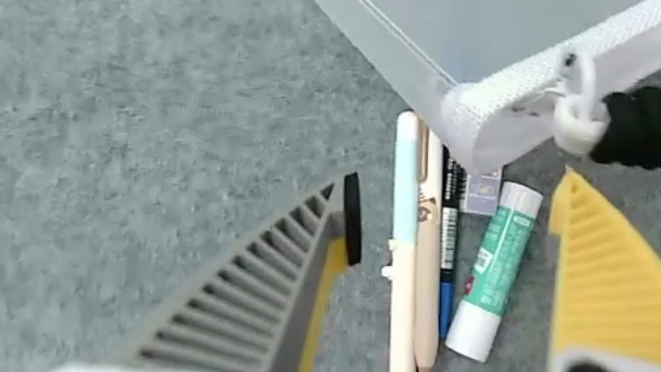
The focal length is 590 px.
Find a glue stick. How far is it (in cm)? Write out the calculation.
Position in the image: (496, 277)
Edges: (464, 355), (524, 185)
Size in pixels = √((524 - 464)² + (355 - 185)²) = 180 px
Actual size ≈ 8.0 cm
Distance from the camera = focal length · actual size / size in pixels = 590 · 8.0 / 180 = 26.2 cm
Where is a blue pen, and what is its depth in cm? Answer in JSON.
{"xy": [449, 242], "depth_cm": 27.9}
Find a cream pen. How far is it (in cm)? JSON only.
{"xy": [407, 263], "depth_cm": 27.2}
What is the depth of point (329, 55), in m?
0.297
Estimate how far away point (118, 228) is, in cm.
26.8
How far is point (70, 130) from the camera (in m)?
0.274
